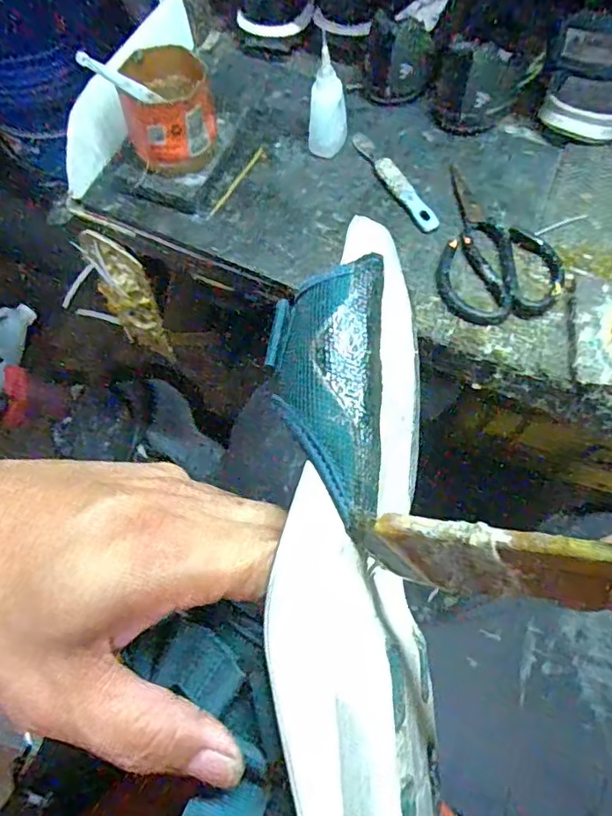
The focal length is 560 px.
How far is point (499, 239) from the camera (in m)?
0.485
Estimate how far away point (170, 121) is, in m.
0.481
